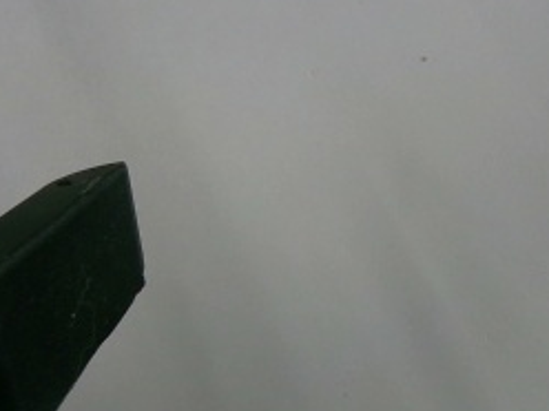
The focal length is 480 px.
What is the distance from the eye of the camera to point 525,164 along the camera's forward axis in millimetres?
191

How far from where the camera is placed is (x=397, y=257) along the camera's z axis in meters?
0.19

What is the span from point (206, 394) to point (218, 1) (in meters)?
0.17

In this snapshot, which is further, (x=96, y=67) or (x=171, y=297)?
(x=96, y=67)

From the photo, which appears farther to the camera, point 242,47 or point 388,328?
point 242,47

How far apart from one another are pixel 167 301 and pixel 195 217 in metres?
0.04

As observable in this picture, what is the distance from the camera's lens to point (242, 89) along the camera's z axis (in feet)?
0.72

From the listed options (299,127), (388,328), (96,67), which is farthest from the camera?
(96,67)

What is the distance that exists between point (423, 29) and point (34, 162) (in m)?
0.18

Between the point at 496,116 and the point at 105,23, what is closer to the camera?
the point at 496,116

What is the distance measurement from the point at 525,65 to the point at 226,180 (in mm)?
143

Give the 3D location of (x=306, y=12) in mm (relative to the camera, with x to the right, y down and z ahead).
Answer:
(15, -92, 224)

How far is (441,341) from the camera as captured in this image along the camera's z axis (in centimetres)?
18.1

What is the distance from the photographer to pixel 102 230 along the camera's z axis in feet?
0.27

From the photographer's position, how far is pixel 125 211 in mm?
87

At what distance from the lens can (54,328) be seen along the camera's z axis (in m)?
0.07

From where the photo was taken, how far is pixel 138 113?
0.22 m

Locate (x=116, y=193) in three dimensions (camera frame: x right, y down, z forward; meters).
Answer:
(-0.026, -0.002, 0.085)

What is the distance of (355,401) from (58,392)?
136 mm

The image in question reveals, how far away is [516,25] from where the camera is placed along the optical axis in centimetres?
20.6

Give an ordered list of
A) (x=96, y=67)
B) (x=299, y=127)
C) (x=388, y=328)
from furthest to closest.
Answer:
(x=96, y=67)
(x=299, y=127)
(x=388, y=328)

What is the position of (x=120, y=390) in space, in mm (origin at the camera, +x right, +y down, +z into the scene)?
(-58, 71, 199)
